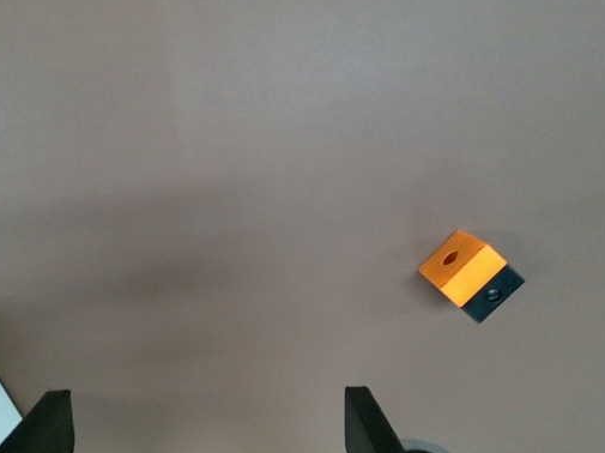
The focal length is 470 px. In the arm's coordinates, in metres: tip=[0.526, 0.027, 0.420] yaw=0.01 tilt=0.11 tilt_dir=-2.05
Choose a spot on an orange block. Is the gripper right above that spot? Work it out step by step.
Orange block: pixel (465, 261)
Going straight down, the gripper lands at: (244, 204)
Offset right in the image ≈ 0.249 m
Offset up in the image ≈ -0.056 m
Image right, in the arm's axes = (cos(yaw), sin(yaw)) = (cos(0.01), sin(0.01)) = (1.000, 0.010)
Image up, in the arm's axes = (-sin(yaw), cos(yaw)) = (-0.010, 1.000)
Move = offset right × image right + offset up × image up = 0.249 × (1.000, 0.010) + (-0.056) × (-0.010, 1.000) = (0.250, -0.054) m
New position = tip + move = (0.526, 0.027) + (0.250, -0.054) = (0.776, -0.027) m
Distance to move = √(0.250² + (-0.054)²) = 0.256 m
Lined up (within 0.02 m)? 0.256 ≥ 0.02, so no
